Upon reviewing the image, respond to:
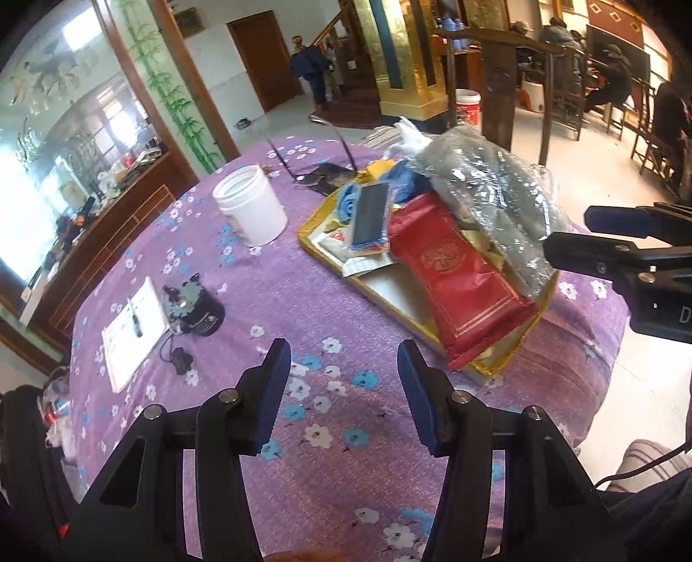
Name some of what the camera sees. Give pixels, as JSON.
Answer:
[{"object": "blue cloth", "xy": [348, 200]}]

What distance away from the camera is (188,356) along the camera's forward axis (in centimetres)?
31.0

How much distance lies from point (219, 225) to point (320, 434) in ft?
1.456

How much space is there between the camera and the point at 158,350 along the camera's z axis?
1.089ft

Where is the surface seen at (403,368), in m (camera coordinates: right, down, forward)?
(0.026, 0.038, 0.110)

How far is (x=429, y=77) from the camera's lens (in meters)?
1.608

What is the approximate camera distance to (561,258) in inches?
3.90

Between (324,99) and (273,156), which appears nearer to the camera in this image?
(273,156)

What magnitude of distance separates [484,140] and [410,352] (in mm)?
239

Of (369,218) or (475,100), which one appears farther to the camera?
(475,100)

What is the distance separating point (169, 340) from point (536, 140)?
2833 mm

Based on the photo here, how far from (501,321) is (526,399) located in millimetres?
84

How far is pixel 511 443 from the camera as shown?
61mm

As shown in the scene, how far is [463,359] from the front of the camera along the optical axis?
0.600 feet

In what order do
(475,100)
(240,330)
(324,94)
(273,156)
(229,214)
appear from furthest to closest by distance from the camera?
1. (324,94)
2. (475,100)
3. (273,156)
4. (229,214)
5. (240,330)

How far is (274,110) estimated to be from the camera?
4044mm

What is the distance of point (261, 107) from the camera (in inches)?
155.50

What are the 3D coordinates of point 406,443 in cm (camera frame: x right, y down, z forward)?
(5.5, 13.7, 19.3)
